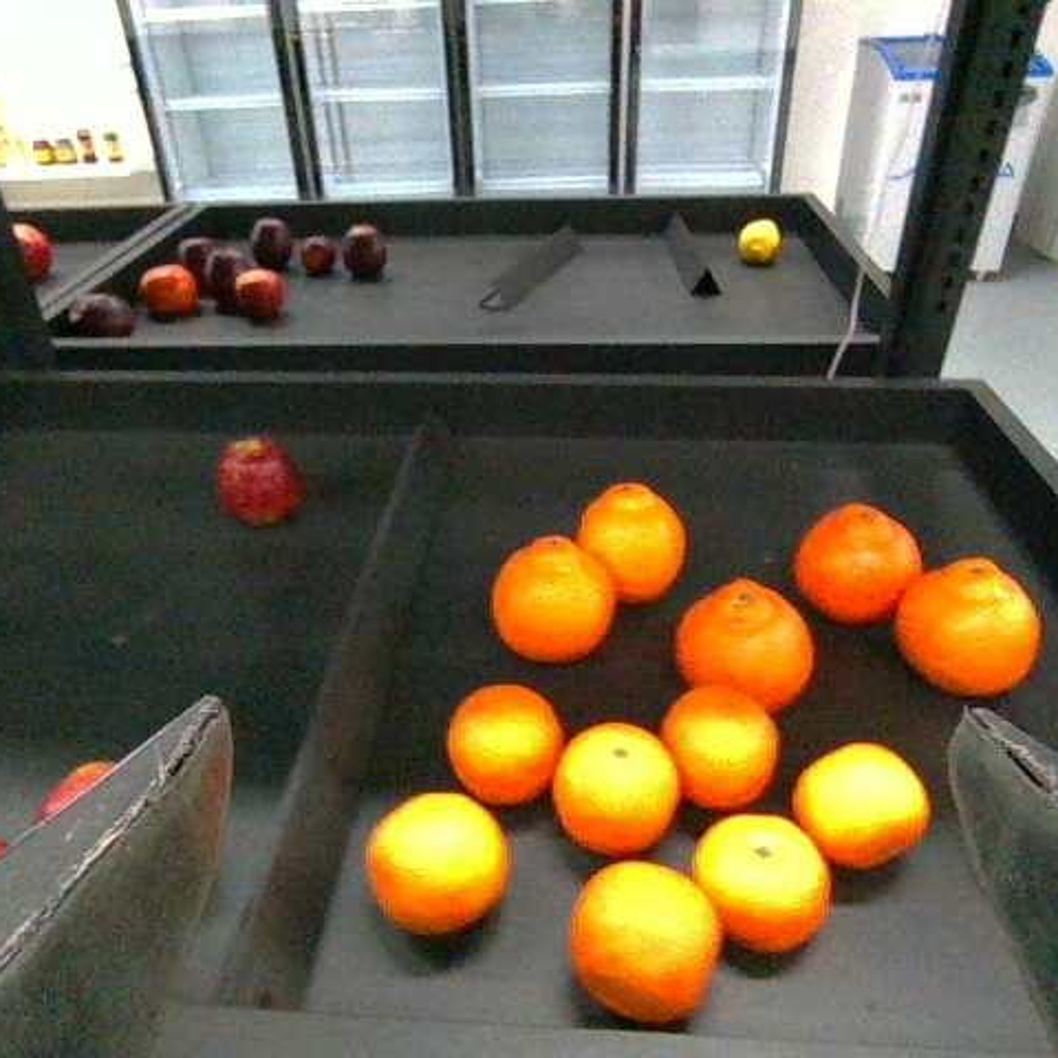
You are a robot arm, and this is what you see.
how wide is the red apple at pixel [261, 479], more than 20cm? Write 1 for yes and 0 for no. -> 0
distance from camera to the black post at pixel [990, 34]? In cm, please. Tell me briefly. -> Estimated at 79cm.
